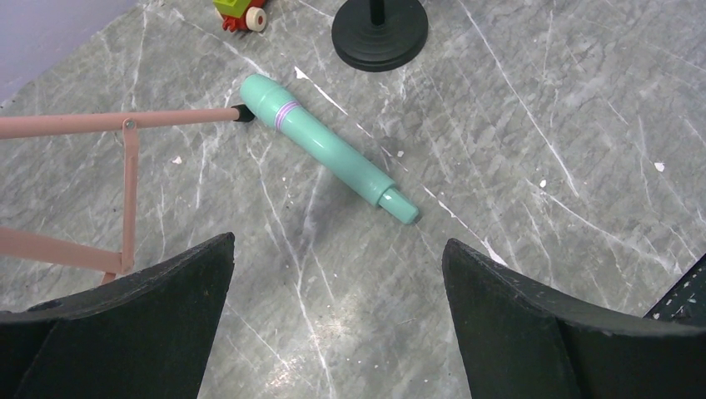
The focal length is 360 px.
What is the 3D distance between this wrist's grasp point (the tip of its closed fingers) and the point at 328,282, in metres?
0.210

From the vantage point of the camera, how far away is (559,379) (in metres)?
0.066

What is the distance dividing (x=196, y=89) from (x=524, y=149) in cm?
39.0

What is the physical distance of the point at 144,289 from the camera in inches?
3.44

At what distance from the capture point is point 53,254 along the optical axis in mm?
278

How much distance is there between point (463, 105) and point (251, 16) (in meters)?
0.282

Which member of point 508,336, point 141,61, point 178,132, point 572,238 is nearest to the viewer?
point 508,336

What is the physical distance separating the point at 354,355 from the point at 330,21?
0.391 m

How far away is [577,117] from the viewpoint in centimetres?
36.3

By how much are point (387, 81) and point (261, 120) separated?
149mm

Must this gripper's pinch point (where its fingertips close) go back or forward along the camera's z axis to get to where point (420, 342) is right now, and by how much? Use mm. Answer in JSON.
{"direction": "forward", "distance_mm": 171}

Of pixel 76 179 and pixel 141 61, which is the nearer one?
pixel 76 179

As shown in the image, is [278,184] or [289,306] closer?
[289,306]

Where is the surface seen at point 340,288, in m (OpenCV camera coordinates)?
(-0.011, 0.083, 0.346)

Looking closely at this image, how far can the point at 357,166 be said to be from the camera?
0.351 meters

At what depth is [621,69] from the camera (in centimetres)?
37.3

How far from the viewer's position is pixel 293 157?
0.399 meters

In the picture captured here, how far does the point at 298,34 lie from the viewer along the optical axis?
0.454 m

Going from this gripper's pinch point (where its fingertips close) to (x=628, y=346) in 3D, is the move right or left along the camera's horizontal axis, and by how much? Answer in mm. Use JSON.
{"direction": "right", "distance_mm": 45}

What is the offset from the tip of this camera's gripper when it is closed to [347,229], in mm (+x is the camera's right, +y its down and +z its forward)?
(2, 11, 214)

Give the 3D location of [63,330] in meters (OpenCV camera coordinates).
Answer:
(-0.050, 0.022, 0.062)

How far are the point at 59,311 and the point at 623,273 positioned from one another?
385 millimetres

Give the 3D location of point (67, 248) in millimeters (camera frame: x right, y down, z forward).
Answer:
(-232, 38, 289)

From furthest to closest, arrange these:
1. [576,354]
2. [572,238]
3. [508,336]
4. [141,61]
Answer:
[141,61], [572,238], [508,336], [576,354]

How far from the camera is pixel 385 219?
0.360 metres

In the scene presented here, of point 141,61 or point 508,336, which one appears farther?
point 141,61

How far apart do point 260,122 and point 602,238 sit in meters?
0.371
